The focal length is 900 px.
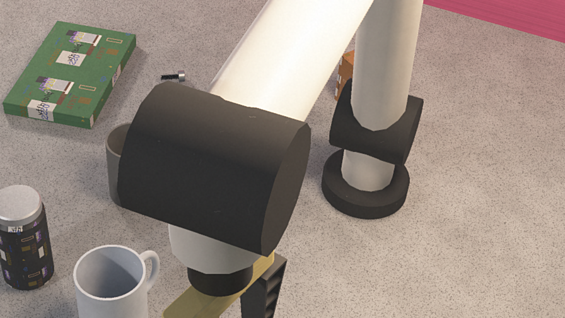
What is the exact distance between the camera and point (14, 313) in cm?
114.8

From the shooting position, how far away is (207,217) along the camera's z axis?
60.2 cm

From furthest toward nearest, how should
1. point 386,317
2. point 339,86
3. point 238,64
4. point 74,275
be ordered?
1. point 339,86
2. point 386,317
3. point 74,275
4. point 238,64

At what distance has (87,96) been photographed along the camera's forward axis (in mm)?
1429

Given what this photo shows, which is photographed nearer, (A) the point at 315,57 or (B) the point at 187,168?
(B) the point at 187,168

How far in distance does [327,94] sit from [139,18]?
0.39m

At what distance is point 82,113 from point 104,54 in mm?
153

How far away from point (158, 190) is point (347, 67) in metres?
0.87

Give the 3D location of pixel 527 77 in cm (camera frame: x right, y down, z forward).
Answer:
(43.2, -14.4, 158.8)

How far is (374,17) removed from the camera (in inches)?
40.82

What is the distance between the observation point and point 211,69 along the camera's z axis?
60.61 inches

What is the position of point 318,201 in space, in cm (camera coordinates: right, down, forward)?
(5.3, 6.3, 133.1)

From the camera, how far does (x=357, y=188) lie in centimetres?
130.6

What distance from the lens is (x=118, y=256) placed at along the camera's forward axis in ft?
3.64

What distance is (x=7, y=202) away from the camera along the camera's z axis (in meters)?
1.10

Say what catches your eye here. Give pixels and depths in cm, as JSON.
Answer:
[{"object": "bolt", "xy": [174, 76], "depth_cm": 150.1}, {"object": "jar", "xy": [24, 238], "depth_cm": 110.3}, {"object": "box", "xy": [70, 75], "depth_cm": 146.3}, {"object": "mug", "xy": [114, 281], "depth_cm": 114.3}]

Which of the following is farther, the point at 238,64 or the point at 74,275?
the point at 74,275

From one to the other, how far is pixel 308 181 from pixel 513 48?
1.758 feet
